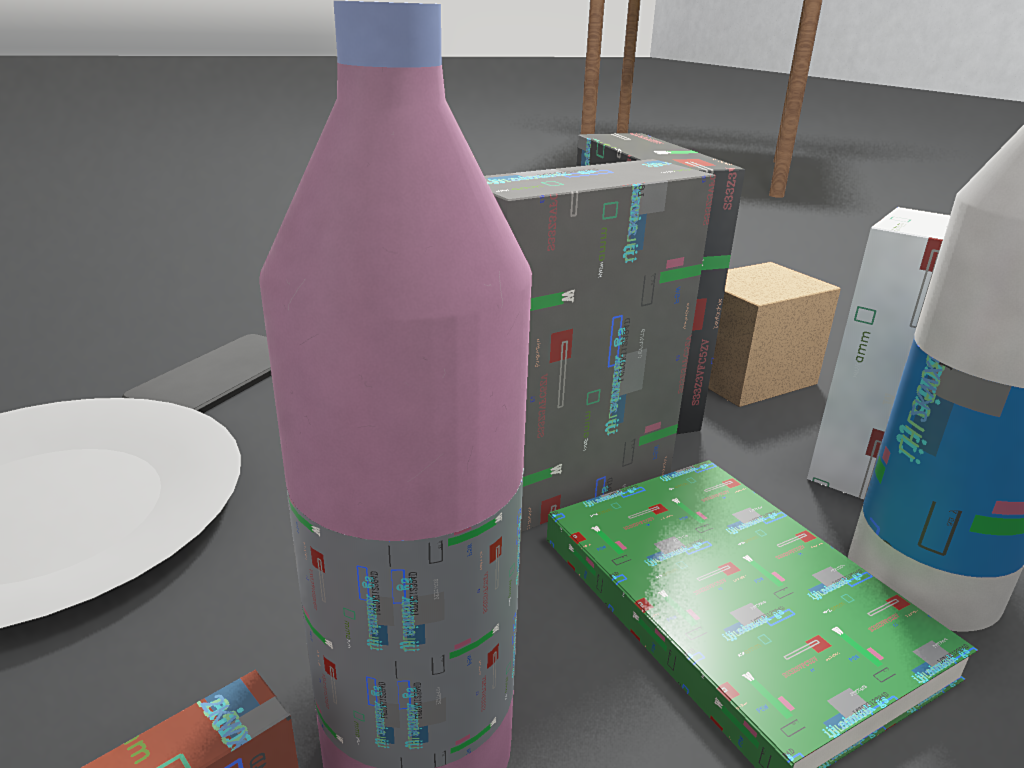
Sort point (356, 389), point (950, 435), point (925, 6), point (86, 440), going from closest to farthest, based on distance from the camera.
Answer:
point (356, 389) < point (950, 435) < point (86, 440) < point (925, 6)

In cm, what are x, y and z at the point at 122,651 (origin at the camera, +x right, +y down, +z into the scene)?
(-20.7, 14.2, 39.3)

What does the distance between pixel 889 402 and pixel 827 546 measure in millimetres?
117

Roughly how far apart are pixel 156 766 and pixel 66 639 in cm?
19.4

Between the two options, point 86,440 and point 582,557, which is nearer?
point 582,557

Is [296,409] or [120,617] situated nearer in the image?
[296,409]

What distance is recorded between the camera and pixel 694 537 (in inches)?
18.00

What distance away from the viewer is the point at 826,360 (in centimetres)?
75.1

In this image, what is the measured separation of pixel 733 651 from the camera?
1.235ft

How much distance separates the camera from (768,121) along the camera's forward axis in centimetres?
240.6

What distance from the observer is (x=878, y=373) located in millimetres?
498

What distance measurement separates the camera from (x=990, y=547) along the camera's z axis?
396mm

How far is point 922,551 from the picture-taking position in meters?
0.412

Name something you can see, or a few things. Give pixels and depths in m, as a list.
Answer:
- book (758, 616): 0.399 m
- phone (210, 376): 0.661 m

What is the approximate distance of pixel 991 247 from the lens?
34.6cm

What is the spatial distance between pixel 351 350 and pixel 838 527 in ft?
1.359

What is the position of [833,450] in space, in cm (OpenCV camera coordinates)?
(23.3, 4.8, 53.7)

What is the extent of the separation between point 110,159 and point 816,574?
161.3 cm
